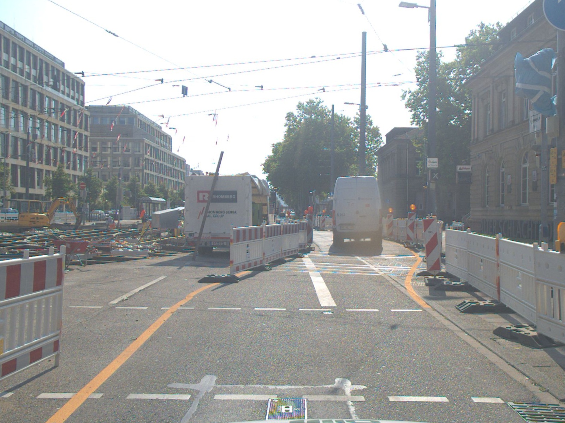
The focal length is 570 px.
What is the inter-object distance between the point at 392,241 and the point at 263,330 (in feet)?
60.9

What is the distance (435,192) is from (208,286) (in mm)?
60049

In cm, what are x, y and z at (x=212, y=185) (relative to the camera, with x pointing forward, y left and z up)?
(1704, 209, 73)

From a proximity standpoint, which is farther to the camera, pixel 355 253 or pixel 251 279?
pixel 355 253

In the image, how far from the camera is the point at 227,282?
459 inches

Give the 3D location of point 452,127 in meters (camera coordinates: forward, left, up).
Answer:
(59.63, -17.94, 8.51)

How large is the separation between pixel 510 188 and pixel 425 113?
33.2m

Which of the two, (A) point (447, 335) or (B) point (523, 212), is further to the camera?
(B) point (523, 212)

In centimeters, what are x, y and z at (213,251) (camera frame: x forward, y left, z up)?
(2075, 249, -139)

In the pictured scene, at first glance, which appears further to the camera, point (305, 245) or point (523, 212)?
point (523, 212)

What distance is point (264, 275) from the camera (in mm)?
12871

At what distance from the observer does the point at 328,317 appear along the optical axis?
8002 millimetres

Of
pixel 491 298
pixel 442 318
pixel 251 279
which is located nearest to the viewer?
pixel 442 318

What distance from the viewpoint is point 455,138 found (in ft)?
184

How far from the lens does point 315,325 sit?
7453 millimetres

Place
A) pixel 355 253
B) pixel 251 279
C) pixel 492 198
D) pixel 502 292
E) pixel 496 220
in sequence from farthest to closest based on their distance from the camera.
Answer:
pixel 492 198
pixel 496 220
pixel 355 253
pixel 251 279
pixel 502 292

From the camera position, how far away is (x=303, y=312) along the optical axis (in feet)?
27.6

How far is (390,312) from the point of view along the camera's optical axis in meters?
8.38

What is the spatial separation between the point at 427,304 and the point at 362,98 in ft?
106

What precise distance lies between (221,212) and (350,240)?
7.02 m

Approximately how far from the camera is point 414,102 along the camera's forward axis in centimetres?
6376

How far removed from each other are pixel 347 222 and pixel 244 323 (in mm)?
14359

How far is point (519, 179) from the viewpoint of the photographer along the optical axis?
30.6 metres
